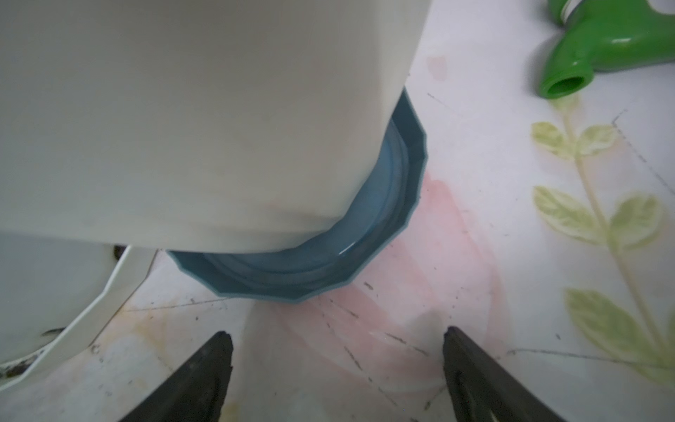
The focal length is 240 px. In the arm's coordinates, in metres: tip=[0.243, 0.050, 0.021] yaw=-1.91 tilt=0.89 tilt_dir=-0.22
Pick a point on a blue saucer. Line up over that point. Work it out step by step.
Blue saucer: at (402, 204)
Spot straight below the gripper: (339, 338)
Error right in the picture ≈ 0.032 m
Error up in the picture ≈ 0.056 m
Picture right, in the arm's axes = (cos(yaw), sin(yaw)) = (cos(-1.91), sin(-1.91)) = (-0.333, -0.943)
Picture up, in the arm's axes = (-sin(yaw), cos(yaw)) = (0.943, -0.333)
Move = error right × picture right + error up × picture up = 0.032 × (-0.333, -0.943) + 0.056 × (0.943, -0.333) = (0.042, -0.049) m
Goal = tip + move = (0.243, 0.050) + (0.042, -0.049) = (0.285, 0.001) m
Distance to move = √(0.042² + (-0.049)²) = 0.065 m
Already lined up (within 0.02 m)? 0.065 ≥ 0.02, so no
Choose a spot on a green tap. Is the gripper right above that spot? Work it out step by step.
Green tap: at (602, 43)
Spot straight below the gripper: (339, 338)
Error right in the picture ≈ 0.139 m
Error up in the picture ≈ 0.127 m
Picture right, in the arm's axes = (cos(yaw), sin(yaw)) = (cos(-1.91), sin(-1.91)) = (-0.333, -0.943)
Picture up, in the arm's axes = (-sin(yaw), cos(yaw)) = (0.943, -0.333)
Move = error right × picture right + error up × picture up = 0.139 × (-0.333, -0.943) + 0.127 × (0.943, -0.333) = (0.073, -0.173) m
Goal = tip + move = (0.243, 0.050) + (0.073, -0.173) = (0.316, -0.123) m
Distance to move = √(0.073² + (-0.173)²) = 0.188 m
Lined up (within 0.02 m)? 0.188 ≥ 0.02, so no
